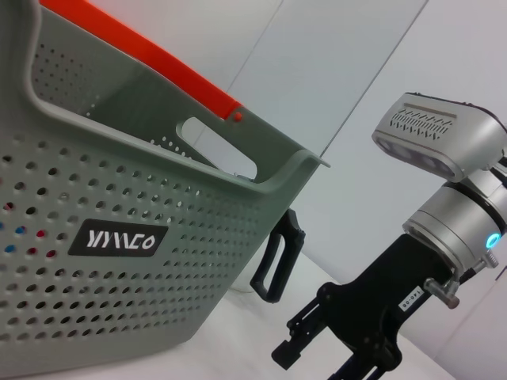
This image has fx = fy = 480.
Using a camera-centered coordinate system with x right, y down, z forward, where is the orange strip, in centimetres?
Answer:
(-14.9, -16.1, 43.2)
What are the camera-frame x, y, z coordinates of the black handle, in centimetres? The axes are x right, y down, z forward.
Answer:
(4.5, 4.1, 54.5)
